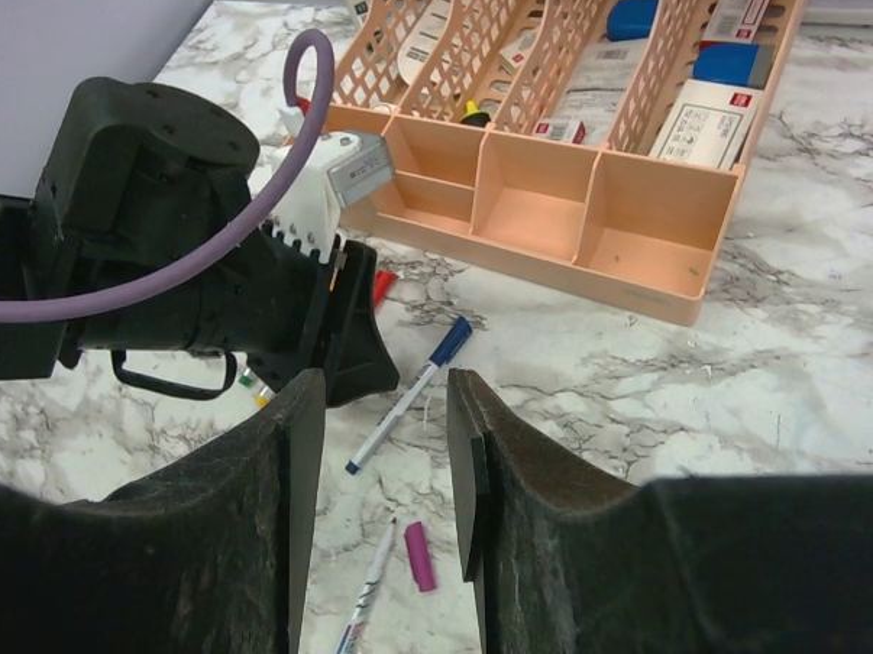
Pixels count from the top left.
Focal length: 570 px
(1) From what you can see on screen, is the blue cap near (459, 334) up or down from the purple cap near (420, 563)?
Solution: up
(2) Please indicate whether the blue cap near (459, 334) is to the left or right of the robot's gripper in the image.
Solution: right
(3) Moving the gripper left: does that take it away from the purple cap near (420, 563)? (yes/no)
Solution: yes
